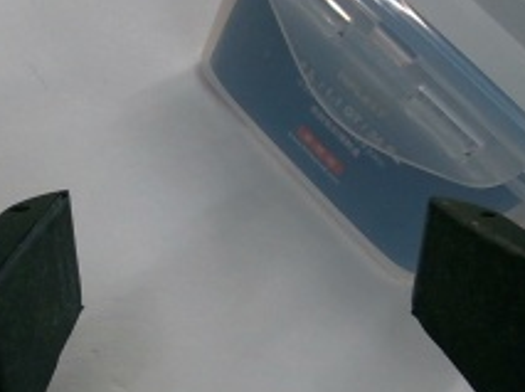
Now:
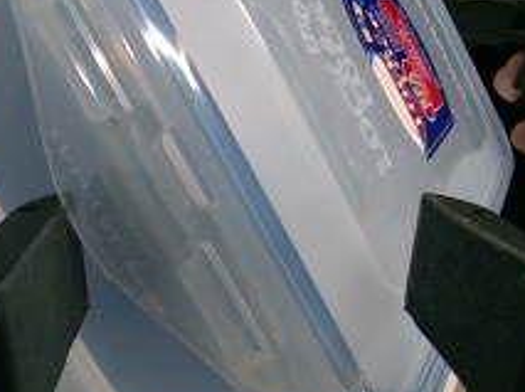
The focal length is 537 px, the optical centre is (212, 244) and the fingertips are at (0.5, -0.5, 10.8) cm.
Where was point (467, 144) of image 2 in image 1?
out of view
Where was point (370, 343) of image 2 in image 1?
out of view
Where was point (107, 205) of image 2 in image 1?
[347, 98]
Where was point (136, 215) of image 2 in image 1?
[369, 92]
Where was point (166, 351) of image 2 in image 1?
[409, 186]
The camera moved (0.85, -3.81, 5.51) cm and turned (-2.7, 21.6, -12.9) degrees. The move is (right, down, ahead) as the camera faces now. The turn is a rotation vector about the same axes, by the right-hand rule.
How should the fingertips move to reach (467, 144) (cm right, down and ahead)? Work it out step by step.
Same point in image 1: out of view, so can't triangulate
Depth ≈ 16.5 cm
Right of the camera = (x - centre x) · depth / focal length = (467 - 212) · 16.5 / 537 = 7.8 cm
Down from the camera = (y - centre y) · depth / focal length = (144 - 244) · 16.5 / 537 = -3.1 cm
Offset = (right, down, depth) - fingertips = (7.8, -3.1, 16.5) - (0.5, -0.5, 10.8) = (7.3, -2.6, 5.7) cm
Between the fingers? no
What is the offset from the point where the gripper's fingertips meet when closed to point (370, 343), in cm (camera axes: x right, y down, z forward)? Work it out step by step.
Same point in image 1: out of view, so can't triangulate
Depth ≈ 9.3 cm
Right of the camera = (x - centre x) · depth / focal length = (370 - 212) · 9.3 / 537 = 2.7 cm
Down from the camera = (y - centre y) · depth / focal length = (343 - 244) · 9.3 / 537 = 1.7 cm
Offset = (right, down, depth) - fingertips = (2.7, 1.7, 9.3) - (0.5, -0.5, 10.8) = (2.2, 2.2, -1.5) cm
Between the fingers? maybe
